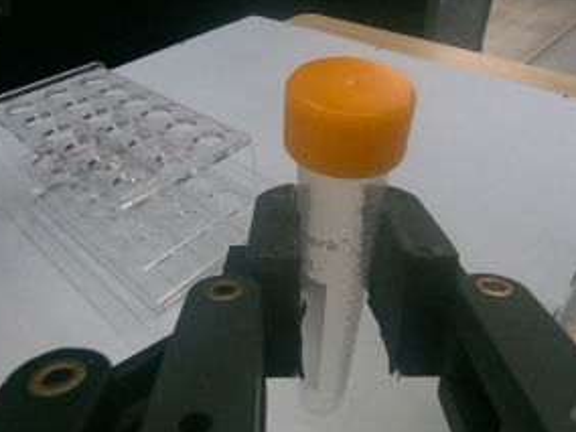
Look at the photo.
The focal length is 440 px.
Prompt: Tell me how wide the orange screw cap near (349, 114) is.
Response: roughly 0.8in

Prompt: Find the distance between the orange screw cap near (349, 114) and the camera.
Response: roughly 2.5in

